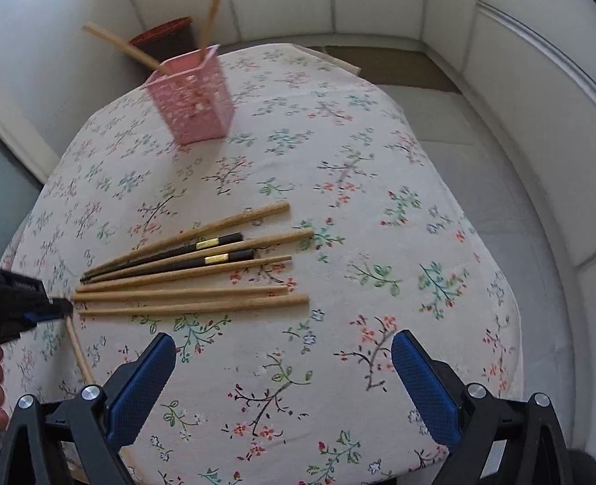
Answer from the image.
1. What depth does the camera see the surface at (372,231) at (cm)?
Depth: 23 cm.
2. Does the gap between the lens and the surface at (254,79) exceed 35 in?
no
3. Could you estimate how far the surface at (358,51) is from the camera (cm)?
Its depth is about 95 cm.
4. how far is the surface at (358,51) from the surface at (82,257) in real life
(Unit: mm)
1224 mm or so.
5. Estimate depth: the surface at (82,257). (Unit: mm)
Looks like 242 mm.
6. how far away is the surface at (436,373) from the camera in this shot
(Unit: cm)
8 cm or so.
